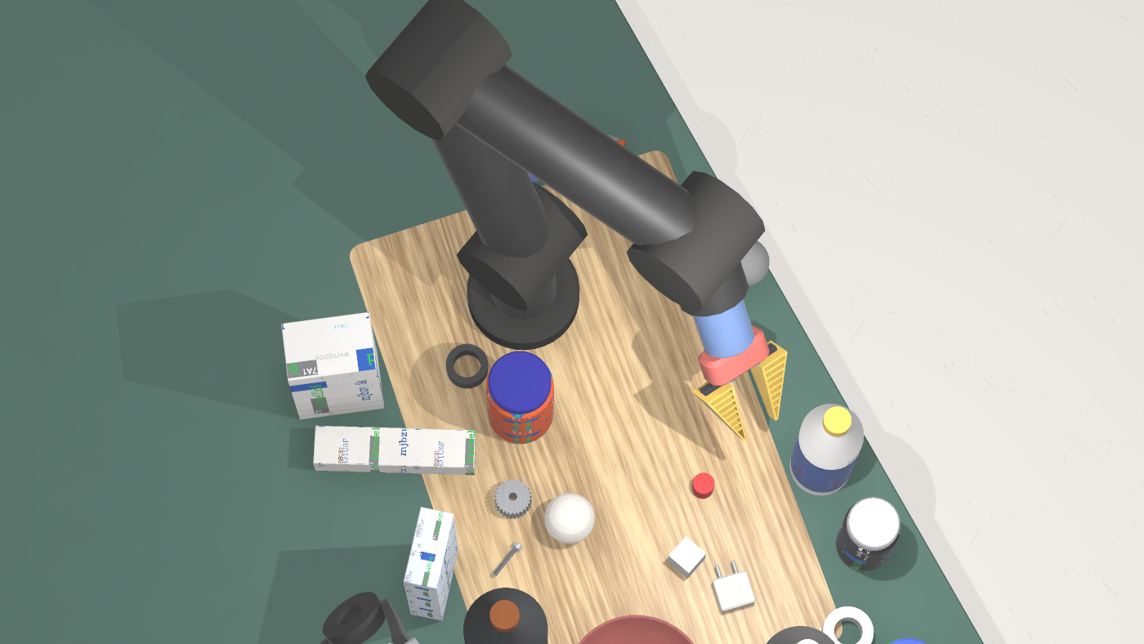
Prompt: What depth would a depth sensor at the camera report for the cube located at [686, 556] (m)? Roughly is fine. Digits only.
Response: 3.2

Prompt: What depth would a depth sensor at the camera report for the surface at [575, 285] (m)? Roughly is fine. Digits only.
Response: 3.3

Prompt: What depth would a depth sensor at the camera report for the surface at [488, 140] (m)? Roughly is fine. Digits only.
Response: 2.8

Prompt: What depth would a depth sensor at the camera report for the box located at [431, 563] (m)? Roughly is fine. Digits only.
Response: 3.0

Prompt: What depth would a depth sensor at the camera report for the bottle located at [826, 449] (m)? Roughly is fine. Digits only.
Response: 3.1

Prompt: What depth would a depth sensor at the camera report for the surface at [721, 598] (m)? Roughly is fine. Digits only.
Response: 3.2

